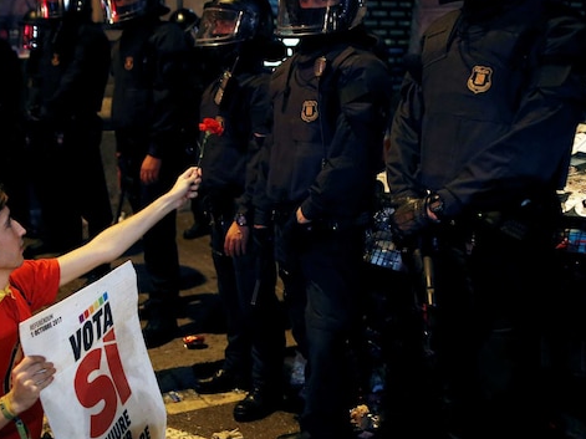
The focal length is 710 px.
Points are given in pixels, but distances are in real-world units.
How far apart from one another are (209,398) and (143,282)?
7.28 ft

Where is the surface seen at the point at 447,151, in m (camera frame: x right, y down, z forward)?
(0.61, -0.27, 2.86)

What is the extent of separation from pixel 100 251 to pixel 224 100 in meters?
1.56

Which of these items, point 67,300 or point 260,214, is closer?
point 67,300

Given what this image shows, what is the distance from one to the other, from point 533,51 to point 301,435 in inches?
85.3

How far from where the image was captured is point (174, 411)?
4.16m

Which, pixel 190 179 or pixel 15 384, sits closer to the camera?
pixel 15 384

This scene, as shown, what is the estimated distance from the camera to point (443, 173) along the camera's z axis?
287 centimetres

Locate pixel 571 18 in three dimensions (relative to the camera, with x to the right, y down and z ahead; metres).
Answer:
(1.02, -0.74, 2.69)

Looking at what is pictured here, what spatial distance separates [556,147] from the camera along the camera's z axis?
2667mm

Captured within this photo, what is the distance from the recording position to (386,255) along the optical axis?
356 centimetres

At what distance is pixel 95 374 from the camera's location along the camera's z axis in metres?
2.36

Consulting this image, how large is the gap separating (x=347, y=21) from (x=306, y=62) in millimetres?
266

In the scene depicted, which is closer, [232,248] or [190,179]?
[190,179]

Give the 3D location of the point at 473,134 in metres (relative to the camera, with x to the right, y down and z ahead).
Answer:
(0.69, -0.32, 2.77)

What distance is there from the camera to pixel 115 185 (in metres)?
8.69

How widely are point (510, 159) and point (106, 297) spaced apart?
5.04ft

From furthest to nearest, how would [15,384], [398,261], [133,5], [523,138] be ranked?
[133,5], [398,261], [523,138], [15,384]

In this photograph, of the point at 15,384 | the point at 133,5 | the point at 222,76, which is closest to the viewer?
the point at 15,384

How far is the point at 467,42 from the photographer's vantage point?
2841 mm

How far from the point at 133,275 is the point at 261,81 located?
171cm

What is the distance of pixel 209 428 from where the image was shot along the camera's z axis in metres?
3.94

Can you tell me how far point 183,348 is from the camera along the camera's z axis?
16.4 feet
